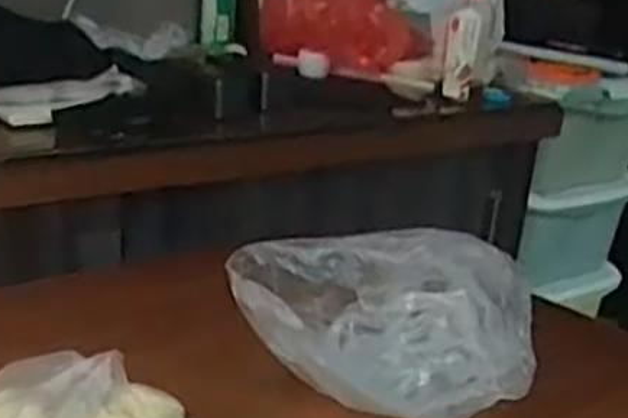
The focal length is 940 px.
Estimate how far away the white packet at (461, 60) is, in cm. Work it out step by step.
Edge pixels: (467, 7), (454, 101)
Real size: about 13.7 cm
Size in pixels = sqrt((467 - 454)^2 + (101 - 7)^2) = 95 px
Depth = focal length * real size / size in pixels = 940 * 13.7 / 95 = 135.6 cm
